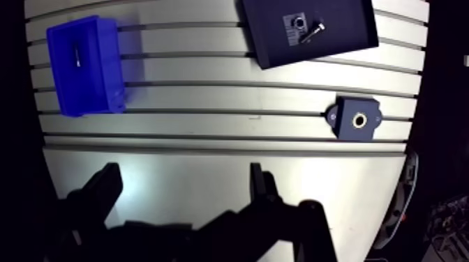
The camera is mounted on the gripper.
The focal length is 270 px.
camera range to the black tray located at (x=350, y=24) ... 39cm
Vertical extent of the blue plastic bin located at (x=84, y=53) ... 8cm
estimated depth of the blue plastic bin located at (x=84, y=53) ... 42cm
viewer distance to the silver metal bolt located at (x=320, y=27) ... 38cm
